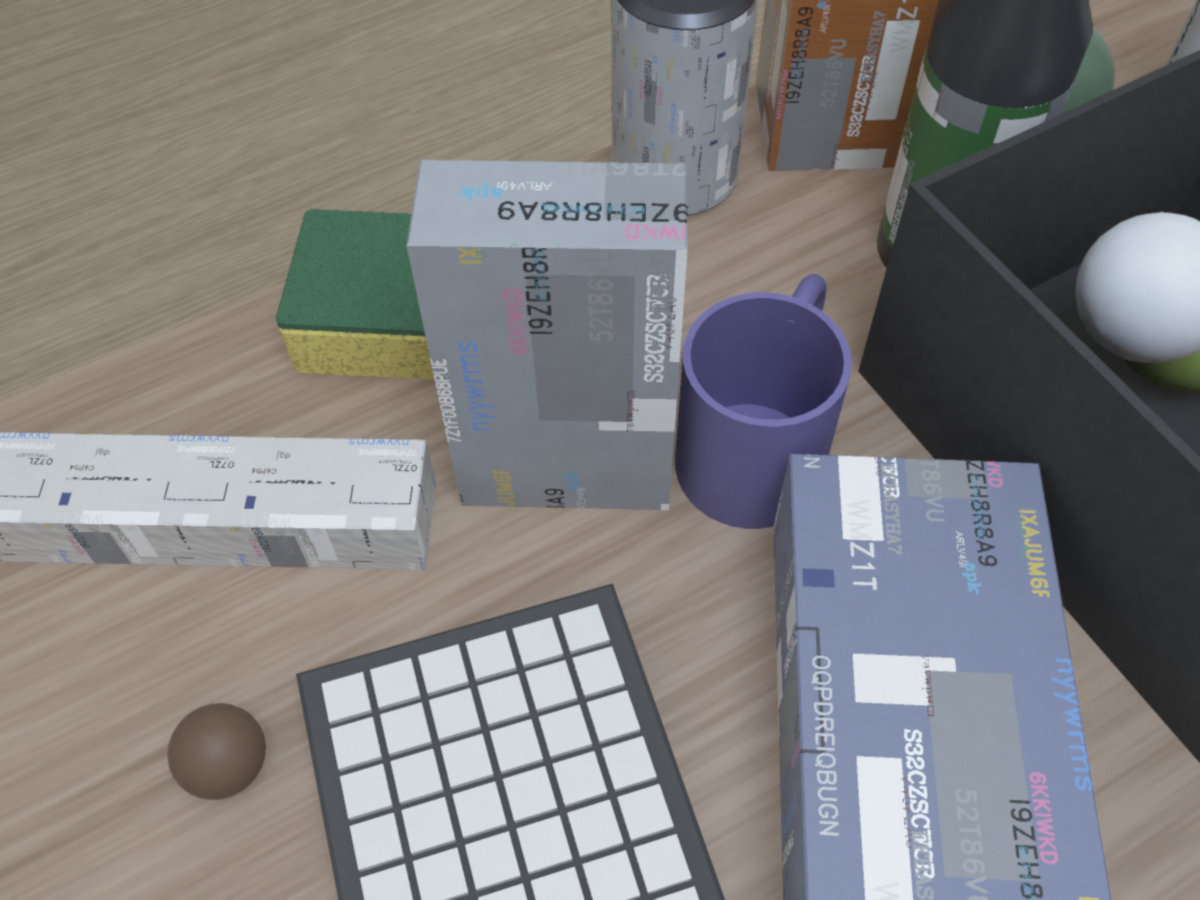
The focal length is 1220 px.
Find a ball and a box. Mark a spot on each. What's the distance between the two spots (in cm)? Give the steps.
Ball: at (216, 751), depth ≈ 43.9 cm
Box: at (554, 326), depth ≈ 42.5 cm
Offset in the image plane ≈ 19.4 cm
Depth offset = 43.9 - 42.5 = 1.4 cm
Distance = √(offset in the image plane² + depth offset²) = √(19.4² + 1.4²) = 19.5 cm
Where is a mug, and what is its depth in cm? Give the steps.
Position in the image: (759, 380)
Edge pixels: (754, 528), (771, 293)
Size in pixels = √((771 - 754)² + (528 - 293)²) = 236 px
Physical size ≈ 9.9 cm
Depth = focal length · physical size / size in pixels = 1220 · 9.9 / 236 = 51.2 cm
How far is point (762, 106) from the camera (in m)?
0.654
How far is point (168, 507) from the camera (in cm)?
49.1
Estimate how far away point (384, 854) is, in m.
0.434
